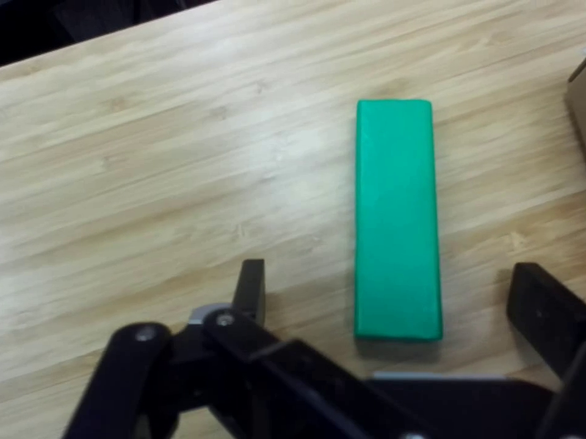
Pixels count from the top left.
Prompt: Find a green block. Give the pixel, then the depth in mm. Format: JSON
Response: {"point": [398, 219], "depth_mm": 159}

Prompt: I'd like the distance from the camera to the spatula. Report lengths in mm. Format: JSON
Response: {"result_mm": null}

Prompt: From the camera's point of view, is the surface at [456, 160] more than 100 millimetres away? Format: JSON
Response: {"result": true}

Prompt: How far from the camera would you say the surface at [329, 207] is (mm)? Format: JSON
Response: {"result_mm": 180}

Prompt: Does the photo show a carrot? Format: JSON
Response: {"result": false}

